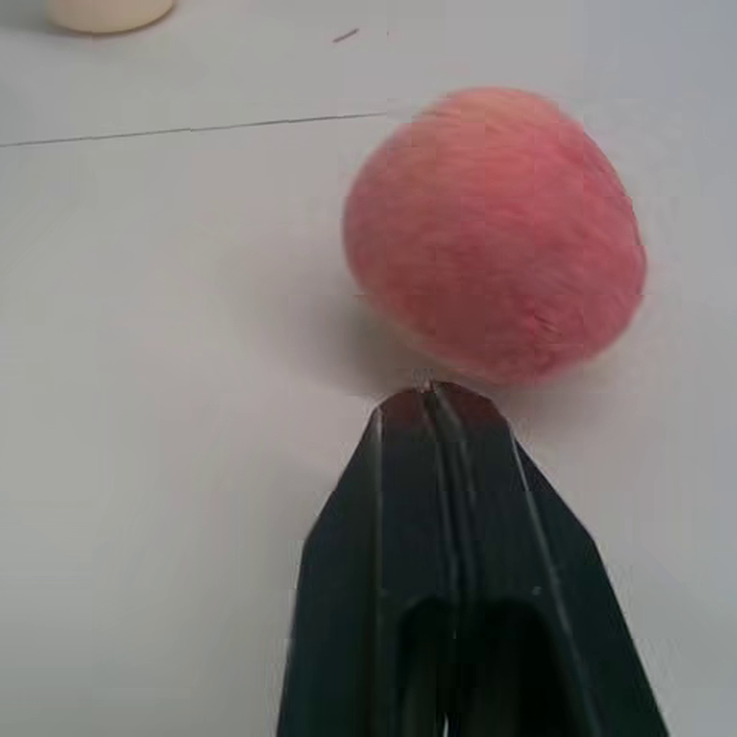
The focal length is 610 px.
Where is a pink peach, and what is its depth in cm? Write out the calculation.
Position in the image: (495, 231)
Edges: (402, 127), (593, 356)
Size in pixels = √((593 - 402)² + (356 - 127)²) = 298 px
Actual size ≈ 6.1 cm
Distance = focal length · actual size / size in pixels = 610 · 6.1 / 298 = 12.5 cm
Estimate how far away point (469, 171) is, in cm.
11.6
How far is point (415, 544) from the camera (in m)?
0.060
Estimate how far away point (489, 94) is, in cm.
12.4
